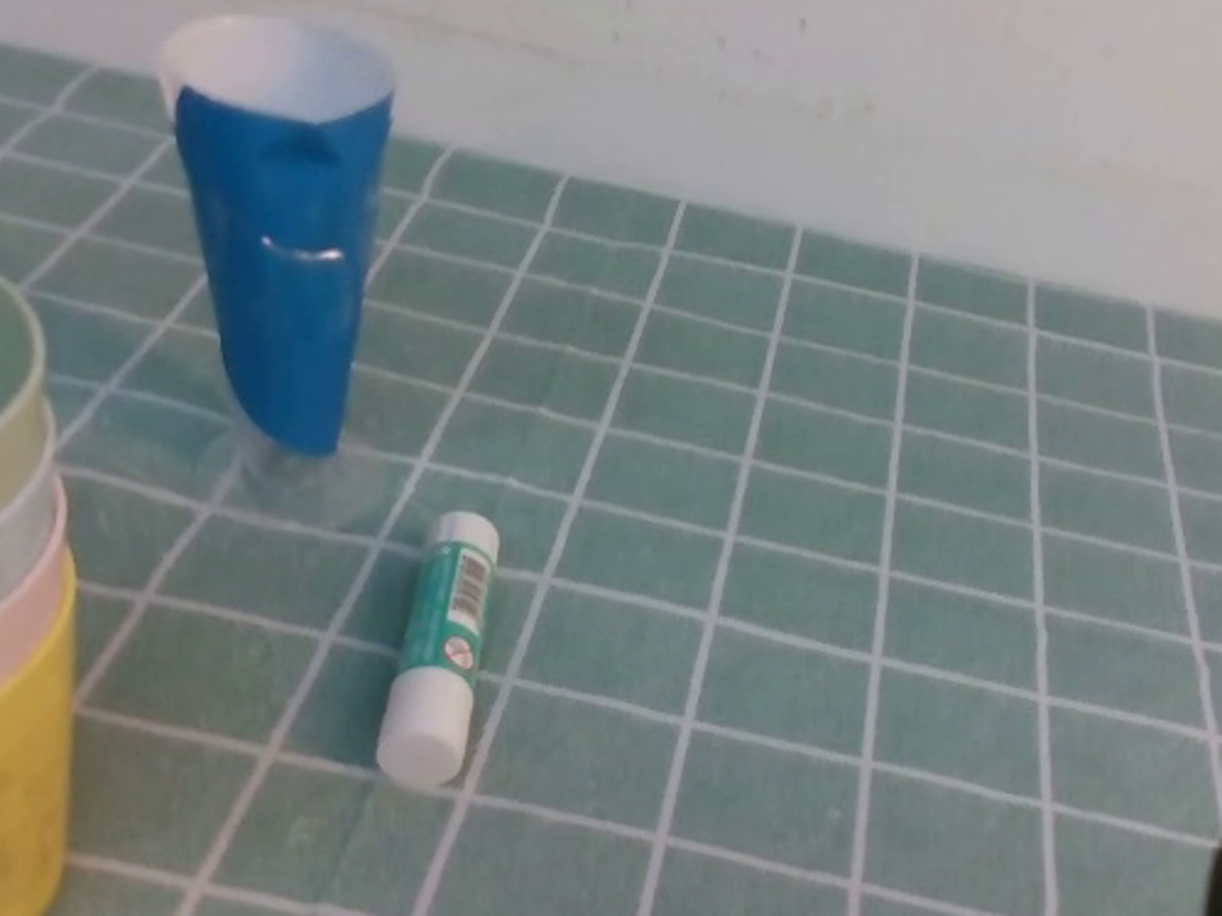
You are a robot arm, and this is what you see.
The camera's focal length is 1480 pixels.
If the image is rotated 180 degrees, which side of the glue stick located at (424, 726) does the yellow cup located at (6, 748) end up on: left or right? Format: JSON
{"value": "right"}
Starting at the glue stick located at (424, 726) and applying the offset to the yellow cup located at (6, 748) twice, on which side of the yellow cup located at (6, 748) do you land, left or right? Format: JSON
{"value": "left"}
